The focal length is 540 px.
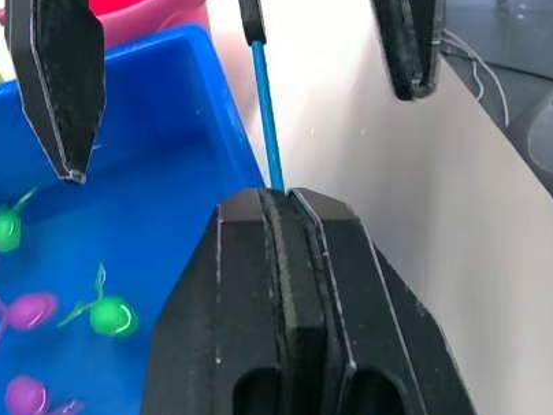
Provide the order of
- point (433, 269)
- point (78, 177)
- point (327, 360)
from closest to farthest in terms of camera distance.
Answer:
point (327, 360) < point (78, 177) < point (433, 269)

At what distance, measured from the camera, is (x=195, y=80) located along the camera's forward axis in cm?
26.5

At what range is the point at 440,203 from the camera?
284 mm

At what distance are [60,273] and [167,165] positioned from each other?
79 millimetres

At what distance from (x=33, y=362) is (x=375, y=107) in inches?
9.17

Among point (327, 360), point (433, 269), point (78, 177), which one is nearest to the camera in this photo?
point (327, 360)

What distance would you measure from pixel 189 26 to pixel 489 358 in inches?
7.95

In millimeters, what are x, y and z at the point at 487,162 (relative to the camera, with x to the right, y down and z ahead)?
(113, -24, 297)

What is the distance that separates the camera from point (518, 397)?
21.8 cm

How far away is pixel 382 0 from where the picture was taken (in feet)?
0.319

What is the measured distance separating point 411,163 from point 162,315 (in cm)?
25.9

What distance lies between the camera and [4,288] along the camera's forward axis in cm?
25.4

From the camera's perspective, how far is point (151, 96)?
268 mm

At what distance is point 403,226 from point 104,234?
0.150m

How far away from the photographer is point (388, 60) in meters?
0.101

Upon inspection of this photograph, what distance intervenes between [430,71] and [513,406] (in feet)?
0.563

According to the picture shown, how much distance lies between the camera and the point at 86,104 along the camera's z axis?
0.434 feet

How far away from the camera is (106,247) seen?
260 mm

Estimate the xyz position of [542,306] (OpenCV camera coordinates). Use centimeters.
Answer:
(11.8, 4.4, 24.2)

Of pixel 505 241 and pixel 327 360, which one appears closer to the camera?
pixel 327 360

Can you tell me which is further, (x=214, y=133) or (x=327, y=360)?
(x=214, y=133)

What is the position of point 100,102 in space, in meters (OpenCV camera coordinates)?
(-0.047, -0.028, 0.141)

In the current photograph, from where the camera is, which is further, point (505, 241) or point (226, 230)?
point (505, 241)
